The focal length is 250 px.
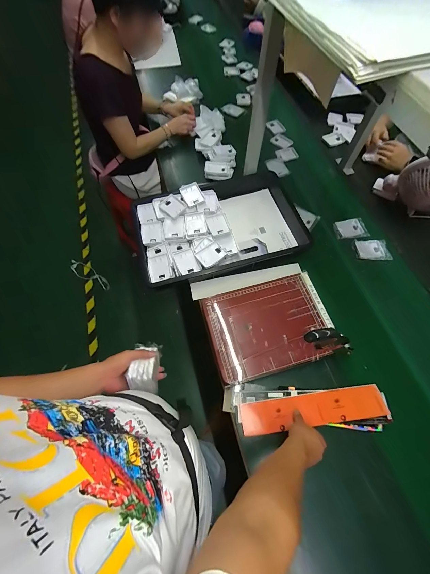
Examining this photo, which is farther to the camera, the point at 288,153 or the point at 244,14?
the point at 244,14

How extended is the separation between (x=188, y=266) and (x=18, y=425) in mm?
600

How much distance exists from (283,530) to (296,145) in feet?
4.539

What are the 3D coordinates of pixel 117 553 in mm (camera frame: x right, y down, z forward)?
(-70, 191, 179)

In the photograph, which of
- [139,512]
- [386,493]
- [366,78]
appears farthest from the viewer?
[386,493]

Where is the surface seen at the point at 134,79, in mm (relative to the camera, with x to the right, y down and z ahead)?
(-315, -810, 971)

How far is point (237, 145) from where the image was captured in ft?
3.578

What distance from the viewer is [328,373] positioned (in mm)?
669

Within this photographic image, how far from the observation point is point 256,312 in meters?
0.734

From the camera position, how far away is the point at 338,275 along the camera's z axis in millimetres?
906

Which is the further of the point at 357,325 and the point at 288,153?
the point at 288,153

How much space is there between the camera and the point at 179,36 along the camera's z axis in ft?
5.119

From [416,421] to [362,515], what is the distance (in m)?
0.308

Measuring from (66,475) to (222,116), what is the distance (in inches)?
54.33

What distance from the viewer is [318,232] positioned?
921 millimetres

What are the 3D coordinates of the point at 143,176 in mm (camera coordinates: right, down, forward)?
(-359, -549, 1243)

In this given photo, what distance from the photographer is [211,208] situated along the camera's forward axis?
2.934 feet

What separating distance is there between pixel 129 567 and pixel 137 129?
141.9cm

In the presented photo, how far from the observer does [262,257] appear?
0.802m

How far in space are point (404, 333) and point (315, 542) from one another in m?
0.659

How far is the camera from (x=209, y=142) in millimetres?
1072

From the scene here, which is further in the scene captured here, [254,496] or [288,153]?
[288,153]

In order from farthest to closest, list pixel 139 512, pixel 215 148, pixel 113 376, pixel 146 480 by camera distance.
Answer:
1. pixel 215 148
2. pixel 113 376
3. pixel 146 480
4. pixel 139 512
